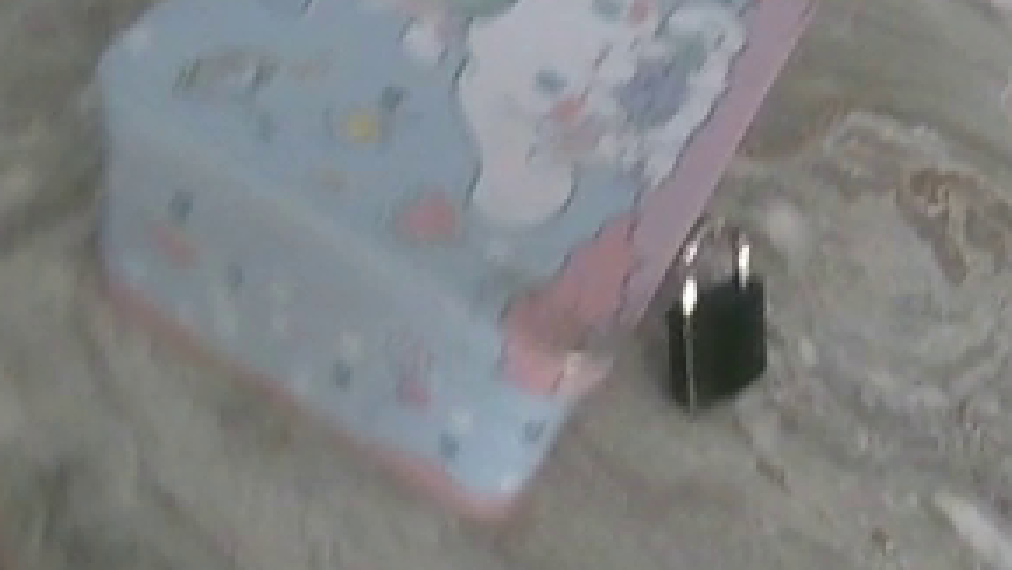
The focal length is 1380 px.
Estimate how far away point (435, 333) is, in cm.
29.3
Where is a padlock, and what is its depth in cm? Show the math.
Position in the image: (712, 323)
Edges: (714, 222), (714, 403)
Size in pixels = 403 - 222 = 181 px
True size ≈ 5.0 cm
Distance from the camera = focal length · true size / size in pixels = 1380 · 5.0 / 181 = 38.1 cm
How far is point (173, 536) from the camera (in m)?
0.318
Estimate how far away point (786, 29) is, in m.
0.366
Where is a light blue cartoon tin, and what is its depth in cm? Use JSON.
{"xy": [470, 117], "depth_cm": 31.5}
